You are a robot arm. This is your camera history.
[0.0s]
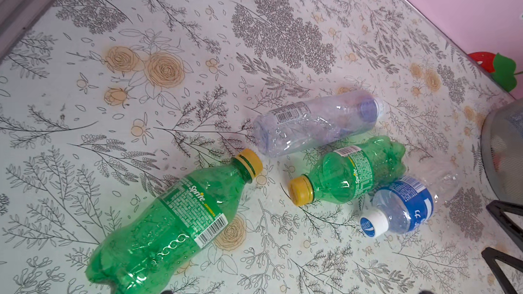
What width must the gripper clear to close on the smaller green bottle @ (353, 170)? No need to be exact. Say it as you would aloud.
six centimetres
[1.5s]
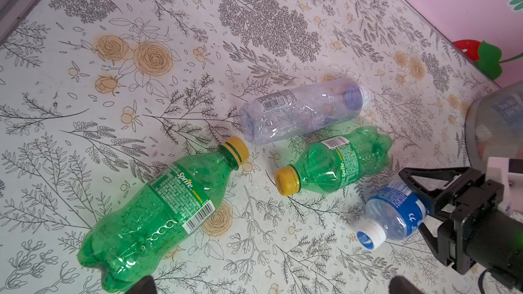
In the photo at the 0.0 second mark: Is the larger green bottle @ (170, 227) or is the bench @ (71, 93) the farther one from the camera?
the bench
